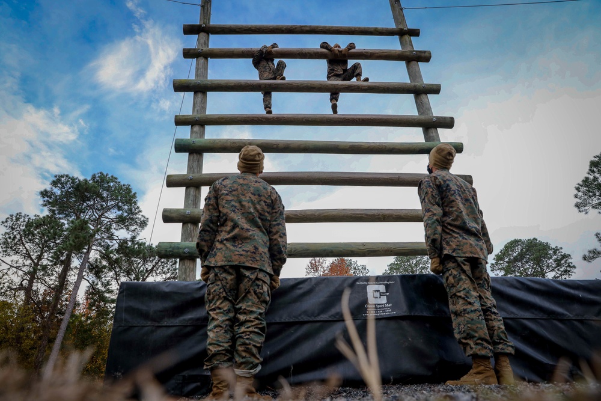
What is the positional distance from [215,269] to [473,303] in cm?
220

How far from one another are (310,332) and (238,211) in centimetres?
132

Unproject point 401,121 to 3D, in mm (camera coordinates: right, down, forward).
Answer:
(1746, -1376, 6273)

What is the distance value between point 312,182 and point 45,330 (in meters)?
20.7

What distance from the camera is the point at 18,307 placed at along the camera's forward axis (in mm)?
20094

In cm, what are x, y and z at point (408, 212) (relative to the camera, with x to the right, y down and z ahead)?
(167, 19, 560)

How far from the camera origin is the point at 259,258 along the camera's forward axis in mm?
3086

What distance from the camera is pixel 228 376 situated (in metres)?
0.63

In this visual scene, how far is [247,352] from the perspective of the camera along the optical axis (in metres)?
2.76

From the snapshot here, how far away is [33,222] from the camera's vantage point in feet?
63.1

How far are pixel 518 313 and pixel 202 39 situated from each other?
6.91 meters

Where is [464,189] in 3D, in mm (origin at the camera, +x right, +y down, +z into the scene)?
(1679, -110, 3693)

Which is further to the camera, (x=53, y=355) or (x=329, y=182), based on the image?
(x=53, y=355)

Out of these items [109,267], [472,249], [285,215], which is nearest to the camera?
[472,249]

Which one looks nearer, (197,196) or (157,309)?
(157,309)

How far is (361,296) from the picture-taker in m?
3.52

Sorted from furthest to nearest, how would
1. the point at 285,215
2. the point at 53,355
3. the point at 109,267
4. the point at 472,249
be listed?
the point at 109,267, the point at 53,355, the point at 285,215, the point at 472,249

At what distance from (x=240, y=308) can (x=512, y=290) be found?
9.11 ft

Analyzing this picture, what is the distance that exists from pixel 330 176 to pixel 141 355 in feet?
11.8

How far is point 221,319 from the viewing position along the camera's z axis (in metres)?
2.85

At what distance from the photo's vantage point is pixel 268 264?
317cm

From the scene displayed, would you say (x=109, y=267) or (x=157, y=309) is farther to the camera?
(x=109, y=267)

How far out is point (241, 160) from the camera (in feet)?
11.7
